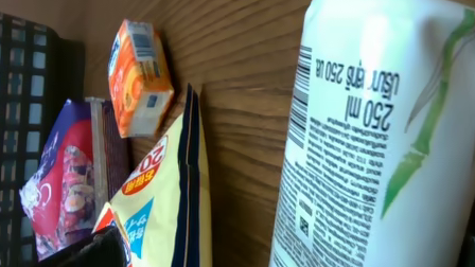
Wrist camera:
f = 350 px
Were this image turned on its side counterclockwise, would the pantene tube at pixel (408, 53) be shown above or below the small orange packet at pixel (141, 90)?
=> above
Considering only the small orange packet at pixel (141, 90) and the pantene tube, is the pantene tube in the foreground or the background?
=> the foreground
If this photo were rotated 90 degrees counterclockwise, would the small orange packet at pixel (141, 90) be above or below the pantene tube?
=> below
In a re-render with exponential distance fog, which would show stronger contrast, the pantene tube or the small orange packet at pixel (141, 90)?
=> the pantene tube
